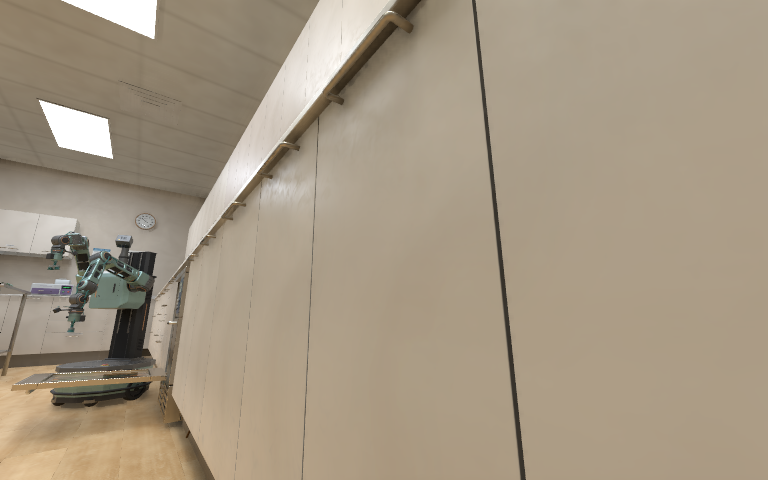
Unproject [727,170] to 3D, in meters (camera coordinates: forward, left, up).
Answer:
(0.148, -0.160, 0.032)

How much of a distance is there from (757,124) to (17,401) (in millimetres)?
3714

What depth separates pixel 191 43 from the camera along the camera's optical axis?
2.829 m

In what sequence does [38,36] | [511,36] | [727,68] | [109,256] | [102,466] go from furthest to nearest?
[38,36], [109,256], [102,466], [511,36], [727,68]

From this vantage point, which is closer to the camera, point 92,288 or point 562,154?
point 562,154

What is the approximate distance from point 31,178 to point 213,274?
6182 millimetres

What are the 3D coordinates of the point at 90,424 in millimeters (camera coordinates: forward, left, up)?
(1731, 1607, -1010)

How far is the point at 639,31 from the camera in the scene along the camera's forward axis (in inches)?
7.26

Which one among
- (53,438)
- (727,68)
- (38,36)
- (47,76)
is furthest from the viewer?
(47,76)

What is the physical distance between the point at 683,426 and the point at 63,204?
7246 mm

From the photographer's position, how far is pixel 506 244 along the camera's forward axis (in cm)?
23.4

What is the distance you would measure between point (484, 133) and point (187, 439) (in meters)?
1.896

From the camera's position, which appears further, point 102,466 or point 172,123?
point 172,123

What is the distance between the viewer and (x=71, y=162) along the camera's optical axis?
4.891 m

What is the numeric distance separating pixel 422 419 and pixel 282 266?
1.372 feet

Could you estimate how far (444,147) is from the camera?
11.82 inches

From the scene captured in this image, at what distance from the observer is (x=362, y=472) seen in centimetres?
32.9

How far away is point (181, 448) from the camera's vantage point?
1.387 meters

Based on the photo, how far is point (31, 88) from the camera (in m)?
3.348

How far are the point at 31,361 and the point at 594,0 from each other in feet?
21.106

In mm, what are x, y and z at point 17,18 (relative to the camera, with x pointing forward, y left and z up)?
(2581, 2992, 1808)

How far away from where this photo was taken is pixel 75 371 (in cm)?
208.6

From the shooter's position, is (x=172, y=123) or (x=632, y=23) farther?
(x=172, y=123)
